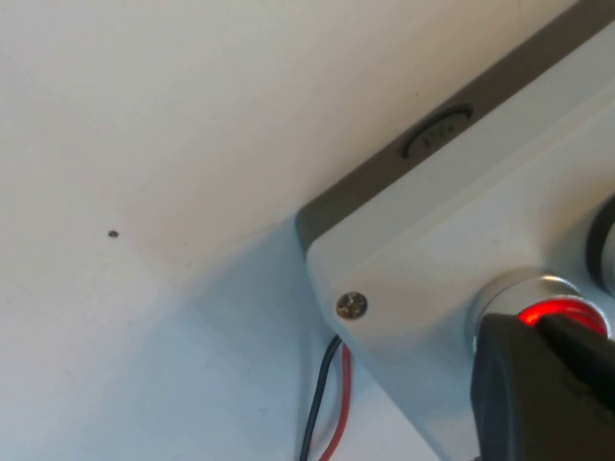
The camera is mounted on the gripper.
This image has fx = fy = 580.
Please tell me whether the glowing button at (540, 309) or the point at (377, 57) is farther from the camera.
point at (377, 57)
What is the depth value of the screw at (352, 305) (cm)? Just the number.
12.1
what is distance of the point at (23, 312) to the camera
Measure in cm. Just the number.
18.9
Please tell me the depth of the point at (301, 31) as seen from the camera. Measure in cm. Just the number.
17.0
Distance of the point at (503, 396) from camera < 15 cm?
yes
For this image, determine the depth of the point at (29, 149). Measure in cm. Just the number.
17.3
